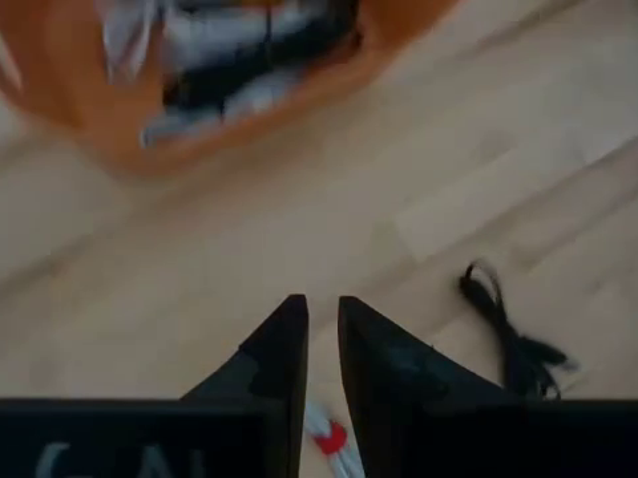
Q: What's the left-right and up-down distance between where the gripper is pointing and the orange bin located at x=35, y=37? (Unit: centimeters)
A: 18.1 centimeters to the left, 8.8 centimeters up.
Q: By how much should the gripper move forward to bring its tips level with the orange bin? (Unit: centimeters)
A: 22.1 centimeters.
